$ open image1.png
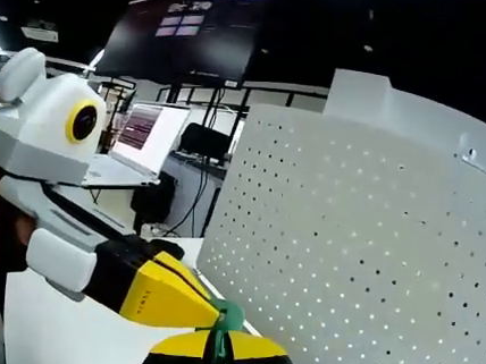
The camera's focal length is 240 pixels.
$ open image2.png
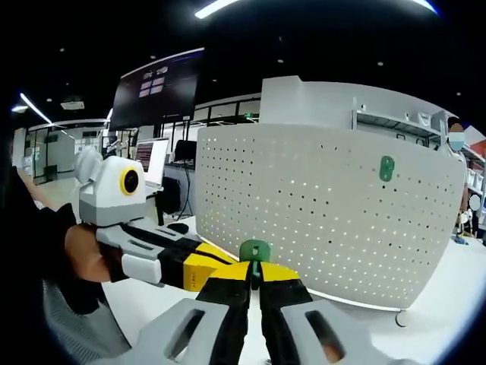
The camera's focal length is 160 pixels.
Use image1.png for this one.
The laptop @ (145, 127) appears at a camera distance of 29.5 inches.
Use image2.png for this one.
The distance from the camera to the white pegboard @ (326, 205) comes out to 10.9 inches.
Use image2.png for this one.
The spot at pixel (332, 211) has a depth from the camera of 10.7 inches.
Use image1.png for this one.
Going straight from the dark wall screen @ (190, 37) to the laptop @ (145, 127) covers 13.3 inches.
